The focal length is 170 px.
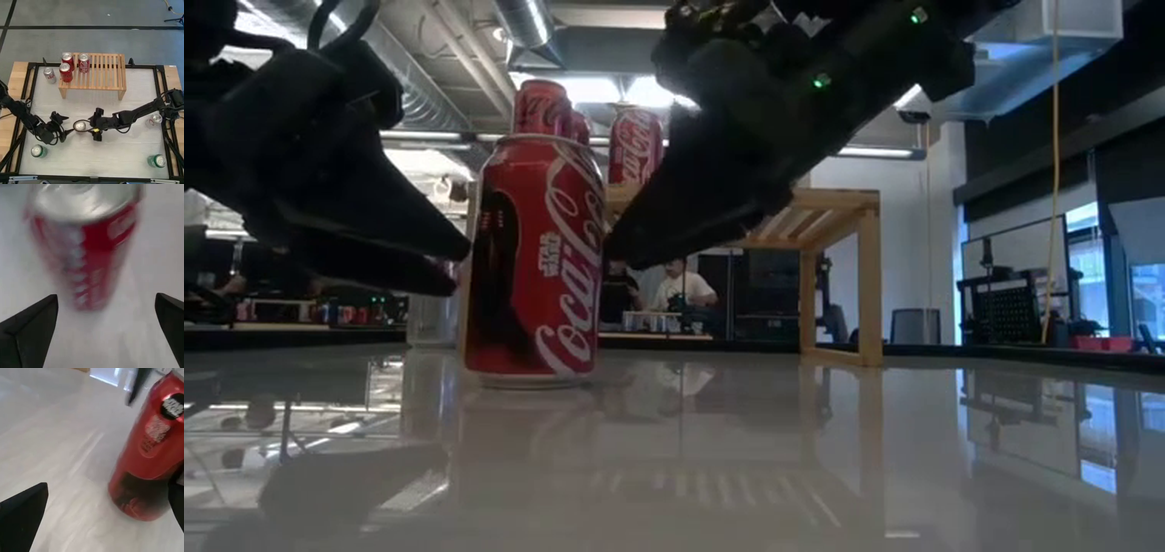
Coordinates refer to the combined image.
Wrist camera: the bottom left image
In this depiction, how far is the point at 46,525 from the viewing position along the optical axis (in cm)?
14.7

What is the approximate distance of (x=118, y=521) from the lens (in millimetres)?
162

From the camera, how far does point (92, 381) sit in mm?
359

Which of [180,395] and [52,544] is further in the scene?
[52,544]

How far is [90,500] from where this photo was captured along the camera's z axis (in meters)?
0.172

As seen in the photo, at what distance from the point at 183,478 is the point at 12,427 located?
0.211 m

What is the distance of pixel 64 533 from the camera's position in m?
0.145

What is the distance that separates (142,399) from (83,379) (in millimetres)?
133

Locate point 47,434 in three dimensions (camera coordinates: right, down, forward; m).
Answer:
(-0.061, -0.034, 0.224)

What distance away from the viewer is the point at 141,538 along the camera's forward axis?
0.508 ft

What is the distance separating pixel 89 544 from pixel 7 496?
0.294ft

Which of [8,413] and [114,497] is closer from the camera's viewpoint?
[114,497]

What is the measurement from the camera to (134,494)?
13.5cm

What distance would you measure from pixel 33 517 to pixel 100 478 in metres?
0.114

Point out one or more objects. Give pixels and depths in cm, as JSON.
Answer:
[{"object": "can", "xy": [162, 444], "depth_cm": 9.9}]

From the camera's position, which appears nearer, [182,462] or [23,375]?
[182,462]

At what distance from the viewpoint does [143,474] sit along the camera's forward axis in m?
0.119

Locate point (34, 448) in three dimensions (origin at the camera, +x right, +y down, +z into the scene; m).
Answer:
(-0.071, -0.014, 0.204)
